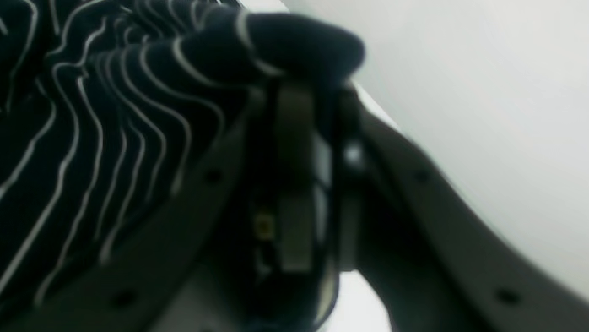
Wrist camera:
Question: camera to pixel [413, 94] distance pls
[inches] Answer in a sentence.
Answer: The distance from the camera to pixel [413, 94] is 27.5 in.

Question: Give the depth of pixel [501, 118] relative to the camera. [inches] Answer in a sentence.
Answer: The camera sees pixel [501, 118] at a depth of 24.9 in.

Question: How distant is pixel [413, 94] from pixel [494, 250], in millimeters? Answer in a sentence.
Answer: The segment joining pixel [494, 250] and pixel [413, 94] has a length of 663 mm.

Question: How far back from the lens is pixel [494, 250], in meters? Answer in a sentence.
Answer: Pixel [494, 250] appears at a camera distance of 0.067 m.

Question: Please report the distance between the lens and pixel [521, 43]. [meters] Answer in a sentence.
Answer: Pixel [521, 43] is at a depth of 0.579 m.

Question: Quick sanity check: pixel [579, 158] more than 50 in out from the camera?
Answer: No.

